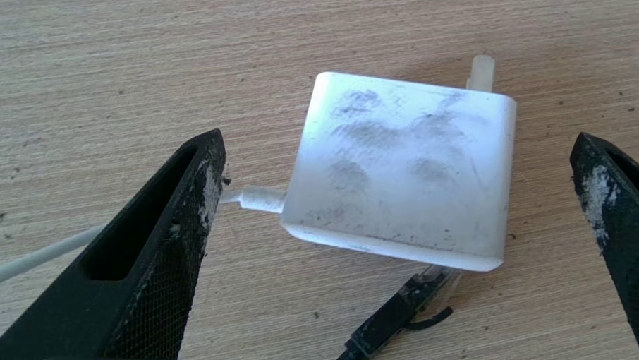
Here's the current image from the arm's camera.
Do you see a white adapter anywhere? (Y/N) Y
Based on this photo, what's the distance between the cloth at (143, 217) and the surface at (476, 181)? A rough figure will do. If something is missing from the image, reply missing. missing
